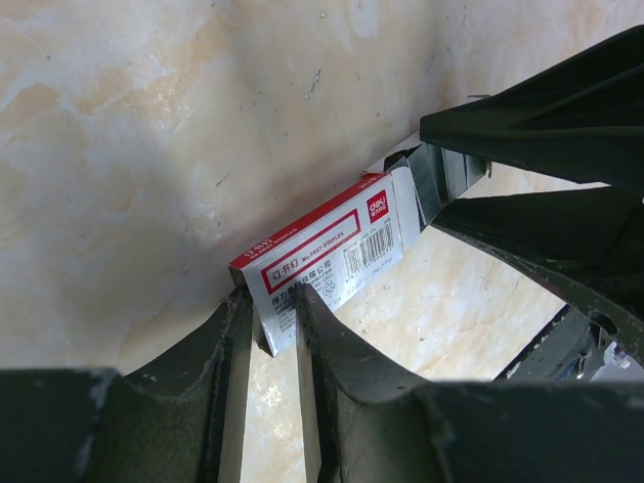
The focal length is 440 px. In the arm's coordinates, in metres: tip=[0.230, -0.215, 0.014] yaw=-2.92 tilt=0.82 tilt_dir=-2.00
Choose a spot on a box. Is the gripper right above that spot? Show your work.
Box: pixel (346, 242)
Where the gripper would land: (271, 294)
Error right in the picture: about 0.030 m
Error up in the picture: about 0.015 m
Picture right, in the arm's axes = (cos(yaw), sin(yaw)) = (cos(-2.92), sin(-2.92)) = (-0.976, -0.220)
Picture up, in the arm's axes = (-sin(yaw), cos(yaw)) = (0.220, -0.976)
Move = error right * picture right + error up * picture up = 0.030 * (-0.976, -0.220) + 0.015 * (0.220, -0.976) = (-0.026, -0.021) m
New position = tip + move = (0.230, -0.215) + (-0.026, -0.021) = (0.204, -0.236) m
Distance to move = sqrt((-0.026)^2 + (-0.021)^2) = 0.033 m
Lined up (within 0.02 m)? 0.033 >= 0.02, so no
